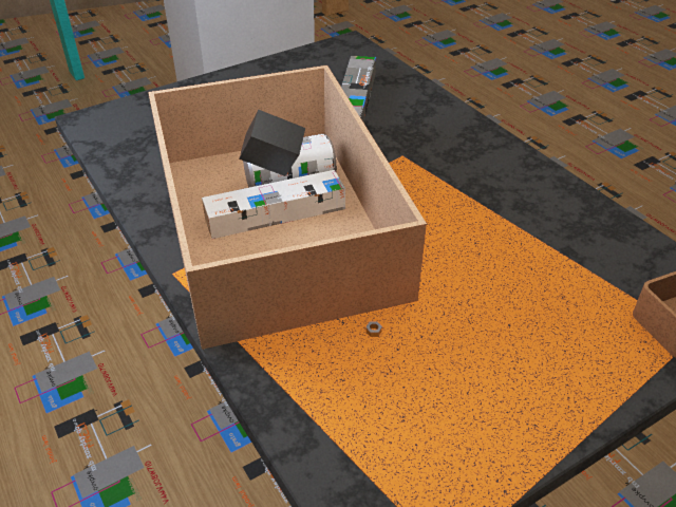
Work out how far the box seen at (x=274, y=204) is from the camera's viewpoint. (Unit: centimeters) A rough figure will do. Number only.
92

What depth would a depth sensor at the camera report for the point at (x=429, y=327)? (Unit: centimeters) A rough figure will do. Number only.
81

What is the distance between the camera and the point at (x=377, y=131)? (Unit: centimeters) A rough figure will do. Number only.
113

distance camera the block seen at (x=273, y=143)
(Unit: centimeters) A rough figure will do. Number only.
89

Is the point at (x=362, y=80) at a shallower depth than the point at (x=658, y=331)? Return a boolean.
False

At what distance from the camera does the point at (x=38, y=425) appear? (Unit: centimeters) A rough figure will do. Number only.
170

Work out which of the point at (x=131, y=224) and the point at (x=196, y=69) is closer to the camera.
point at (x=131, y=224)

